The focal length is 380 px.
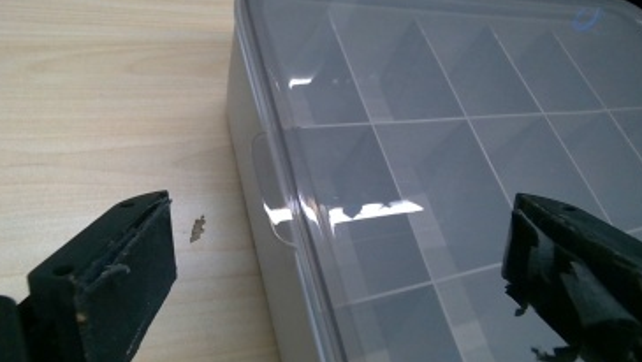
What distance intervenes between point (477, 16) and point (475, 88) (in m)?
0.055

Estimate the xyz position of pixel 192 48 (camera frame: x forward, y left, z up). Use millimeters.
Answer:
(250, 85, 88)

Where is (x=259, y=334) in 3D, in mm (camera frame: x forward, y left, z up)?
(181, 30, -74)

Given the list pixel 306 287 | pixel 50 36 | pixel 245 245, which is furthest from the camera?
pixel 50 36

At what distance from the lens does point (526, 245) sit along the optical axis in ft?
0.278

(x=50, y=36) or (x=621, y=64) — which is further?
(x=621, y=64)

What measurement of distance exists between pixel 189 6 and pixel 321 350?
9.86 inches

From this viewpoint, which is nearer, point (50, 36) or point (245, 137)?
point (245, 137)

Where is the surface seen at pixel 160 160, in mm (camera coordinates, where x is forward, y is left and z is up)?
(206, 88, 11)

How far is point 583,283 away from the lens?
70 mm

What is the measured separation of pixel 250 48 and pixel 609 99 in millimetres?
240

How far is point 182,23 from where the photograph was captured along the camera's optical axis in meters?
0.257

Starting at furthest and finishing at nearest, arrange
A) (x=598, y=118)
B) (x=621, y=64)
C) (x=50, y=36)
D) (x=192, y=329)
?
(x=621, y=64) > (x=598, y=118) > (x=50, y=36) > (x=192, y=329)

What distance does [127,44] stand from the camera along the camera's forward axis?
23.4cm

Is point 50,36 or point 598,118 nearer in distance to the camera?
point 50,36

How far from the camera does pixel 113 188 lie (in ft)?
0.625

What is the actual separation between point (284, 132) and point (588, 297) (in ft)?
0.327

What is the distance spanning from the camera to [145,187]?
0.644 feet

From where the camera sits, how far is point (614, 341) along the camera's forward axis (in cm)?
6.3

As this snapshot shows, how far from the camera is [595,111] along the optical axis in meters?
0.248

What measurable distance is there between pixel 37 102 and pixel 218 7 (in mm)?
138

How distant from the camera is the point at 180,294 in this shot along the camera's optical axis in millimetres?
178

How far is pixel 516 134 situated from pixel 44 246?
247mm
